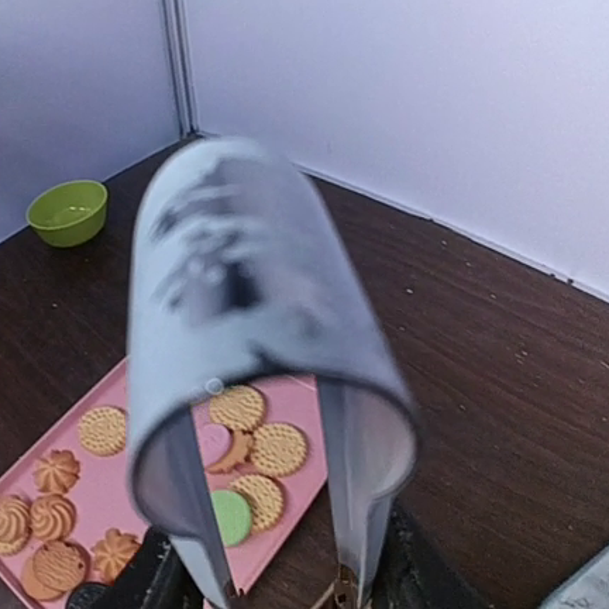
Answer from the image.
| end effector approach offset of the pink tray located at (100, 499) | 17 cm |
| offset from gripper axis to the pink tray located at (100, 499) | left by 15 cm / down by 22 cm |
